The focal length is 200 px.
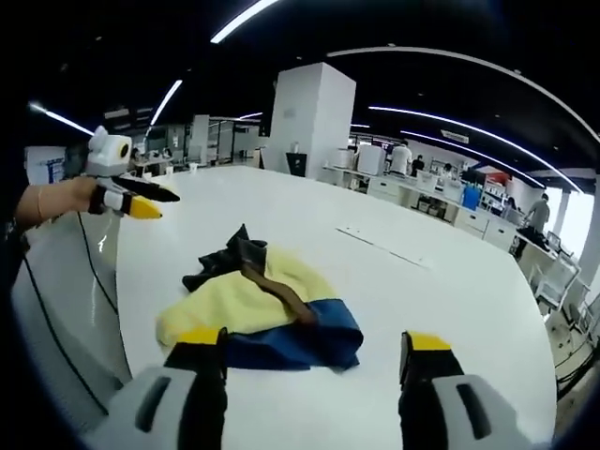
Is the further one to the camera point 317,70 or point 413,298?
point 317,70

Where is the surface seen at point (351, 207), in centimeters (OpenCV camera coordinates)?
(17.2, -13.9, 82.8)

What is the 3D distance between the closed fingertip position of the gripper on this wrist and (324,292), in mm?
131

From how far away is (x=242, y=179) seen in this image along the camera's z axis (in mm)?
1170

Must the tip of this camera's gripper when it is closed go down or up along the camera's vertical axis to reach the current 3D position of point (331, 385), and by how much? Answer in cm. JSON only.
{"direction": "down", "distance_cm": 10.5}

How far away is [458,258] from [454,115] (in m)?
4.753

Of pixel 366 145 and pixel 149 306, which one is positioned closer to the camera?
pixel 149 306

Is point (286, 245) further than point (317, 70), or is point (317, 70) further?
point (317, 70)

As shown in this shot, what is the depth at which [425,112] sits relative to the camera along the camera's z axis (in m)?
3.363

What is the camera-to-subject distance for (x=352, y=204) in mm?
883

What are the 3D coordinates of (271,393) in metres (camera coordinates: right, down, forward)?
(-0.041, 0.160, 0.157)

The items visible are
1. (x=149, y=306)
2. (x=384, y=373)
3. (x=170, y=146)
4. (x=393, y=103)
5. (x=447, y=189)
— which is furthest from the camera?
(x=170, y=146)

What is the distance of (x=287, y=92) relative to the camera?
263.9 centimetres

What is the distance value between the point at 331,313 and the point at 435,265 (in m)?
0.382

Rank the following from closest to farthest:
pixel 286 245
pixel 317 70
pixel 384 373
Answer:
pixel 384 373
pixel 286 245
pixel 317 70

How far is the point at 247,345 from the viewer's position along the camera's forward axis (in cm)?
18.5

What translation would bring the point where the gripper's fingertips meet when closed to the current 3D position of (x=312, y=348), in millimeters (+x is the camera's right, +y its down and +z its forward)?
(-9, 74, 83)

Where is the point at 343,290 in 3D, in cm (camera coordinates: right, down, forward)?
(5.7, 8.7, 33.3)

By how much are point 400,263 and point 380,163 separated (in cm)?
226.1

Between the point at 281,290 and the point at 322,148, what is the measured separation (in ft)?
9.907

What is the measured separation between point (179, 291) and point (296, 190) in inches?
32.68

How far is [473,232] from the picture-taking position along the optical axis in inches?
64.50

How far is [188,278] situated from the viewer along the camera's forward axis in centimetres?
26.9

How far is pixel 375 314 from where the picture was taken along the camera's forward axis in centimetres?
28.3

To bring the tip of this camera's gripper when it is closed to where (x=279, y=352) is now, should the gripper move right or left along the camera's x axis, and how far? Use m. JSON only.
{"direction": "left", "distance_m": 0.046}

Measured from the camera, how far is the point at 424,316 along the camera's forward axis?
281mm

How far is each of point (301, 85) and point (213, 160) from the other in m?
4.467
